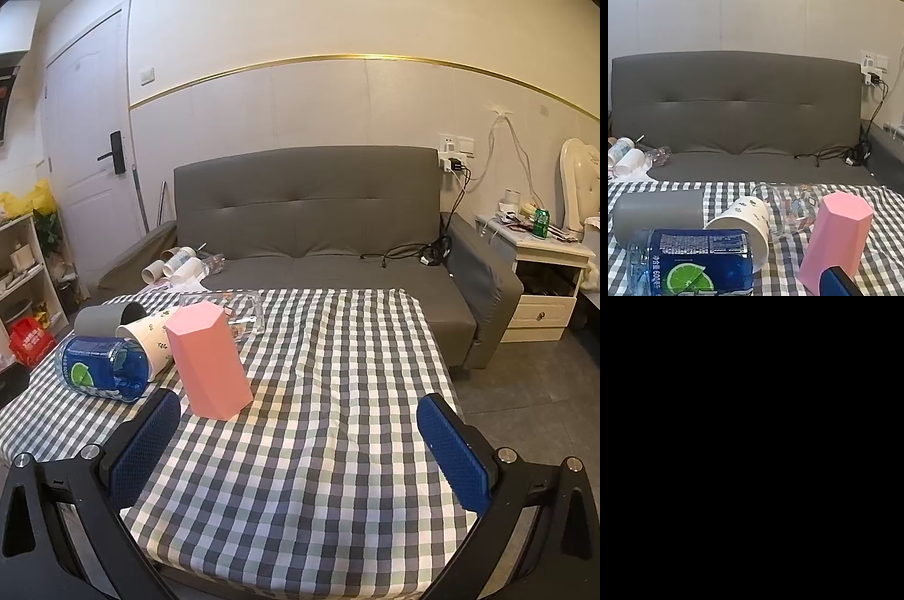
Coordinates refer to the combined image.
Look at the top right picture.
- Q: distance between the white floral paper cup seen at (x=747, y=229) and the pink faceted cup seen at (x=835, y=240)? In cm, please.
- 8.7 cm
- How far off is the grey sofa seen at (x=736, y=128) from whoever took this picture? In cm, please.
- 119.4 cm
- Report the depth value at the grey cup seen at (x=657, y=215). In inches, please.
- 10.5 in
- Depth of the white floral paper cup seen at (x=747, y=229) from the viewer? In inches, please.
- 10.1 in
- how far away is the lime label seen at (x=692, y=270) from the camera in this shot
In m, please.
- 0.204 m
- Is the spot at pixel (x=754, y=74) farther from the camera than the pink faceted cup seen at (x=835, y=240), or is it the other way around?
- the spot at pixel (x=754, y=74)
